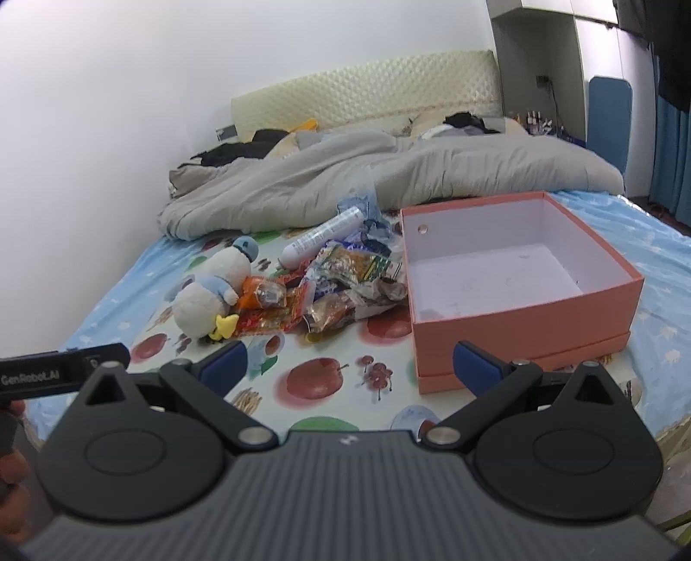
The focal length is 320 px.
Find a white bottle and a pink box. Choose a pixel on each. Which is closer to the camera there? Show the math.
White bottle: at (305, 248), depth: about 71.9 cm
Pink box: at (512, 275), depth: about 54.4 cm
Compare the depths: 54.4 < 71.9
Closer: pink box
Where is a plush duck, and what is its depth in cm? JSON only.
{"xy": [202, 304], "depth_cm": 53.4}
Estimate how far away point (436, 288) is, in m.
0.569
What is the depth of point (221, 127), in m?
2.135
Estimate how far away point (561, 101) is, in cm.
159.4
